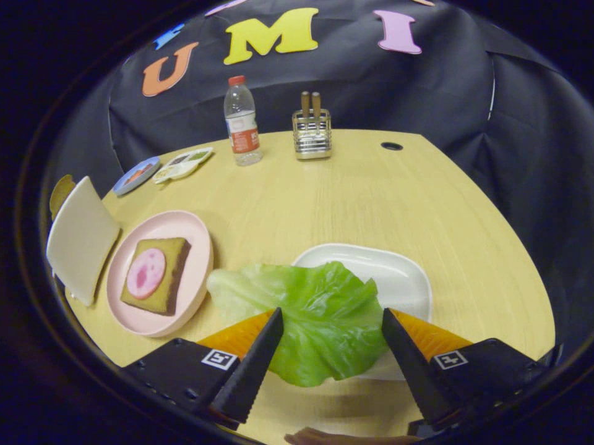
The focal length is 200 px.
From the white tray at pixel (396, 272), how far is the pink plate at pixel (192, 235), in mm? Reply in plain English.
About 253 mm apart.
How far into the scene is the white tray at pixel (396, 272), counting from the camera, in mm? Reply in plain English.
The white tray at pixel (396, 272) sits about 178 mm away.
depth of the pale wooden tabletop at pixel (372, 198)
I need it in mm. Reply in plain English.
Somewhere near 281 mm.
